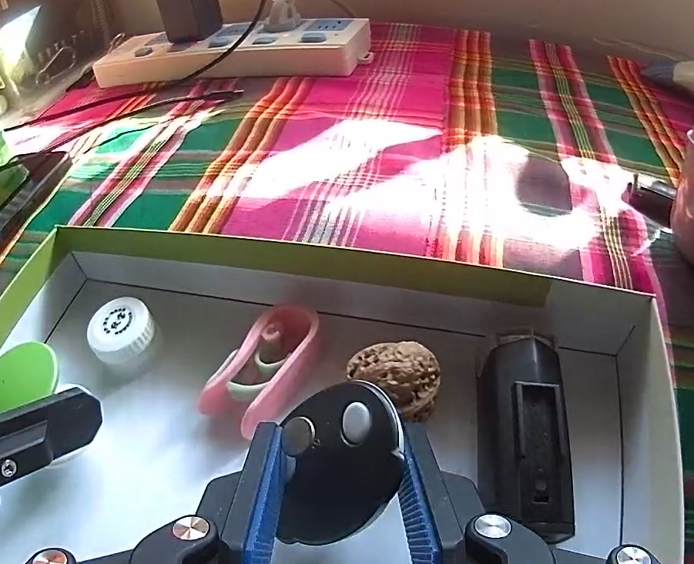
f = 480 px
The camera depth at the surface at (x=23, y=517) is 5.1 inches.
Of the two, the surface at (x=156, y=540) and the surface at (x=634, y=331), the one nearest the camera is the surface at (x=156, y=540).
Comparing the surface at (x=356, y=316) and the surface at (x=434, y=77), the more distant object is the surface at (x=434, y=77).
Measured from the camera, the surface at (x=675, y=176) is 9.3 inches away.
